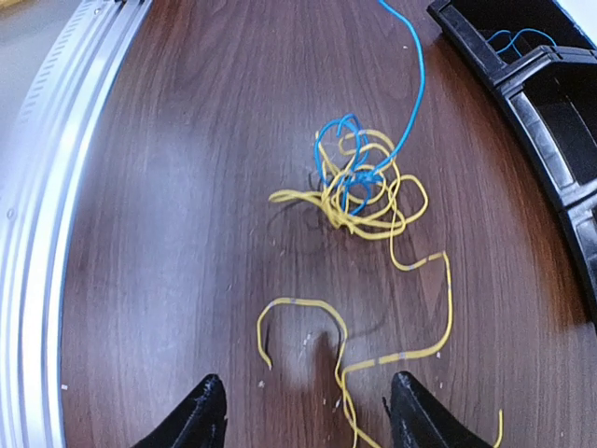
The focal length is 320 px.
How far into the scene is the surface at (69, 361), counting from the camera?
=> That's 17.2 cm.
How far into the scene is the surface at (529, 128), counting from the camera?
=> That's 21.2 cm.
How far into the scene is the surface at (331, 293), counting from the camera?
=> That's 20.0 cm.
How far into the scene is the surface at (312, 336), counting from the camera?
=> That's 19.0 cm.
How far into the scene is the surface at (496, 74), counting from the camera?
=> That's 22.5 cm.
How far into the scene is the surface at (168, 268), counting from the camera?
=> That's 19.9 cm.
